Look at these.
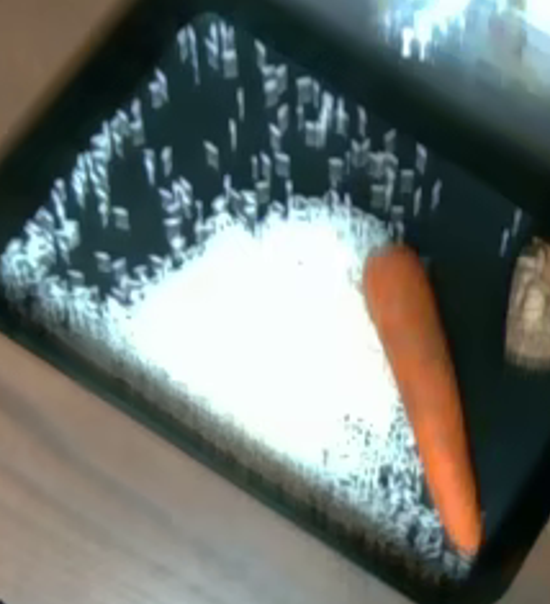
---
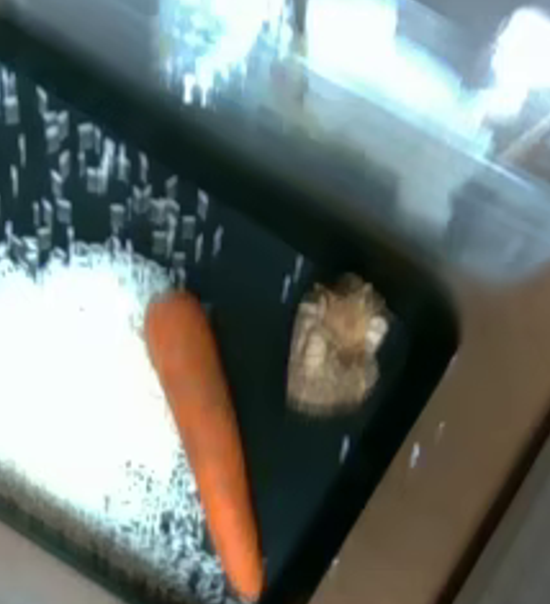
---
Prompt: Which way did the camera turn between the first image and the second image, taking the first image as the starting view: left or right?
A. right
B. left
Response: A

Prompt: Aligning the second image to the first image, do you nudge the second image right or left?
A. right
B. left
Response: A

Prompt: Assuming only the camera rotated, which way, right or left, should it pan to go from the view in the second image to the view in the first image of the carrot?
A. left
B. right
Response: A

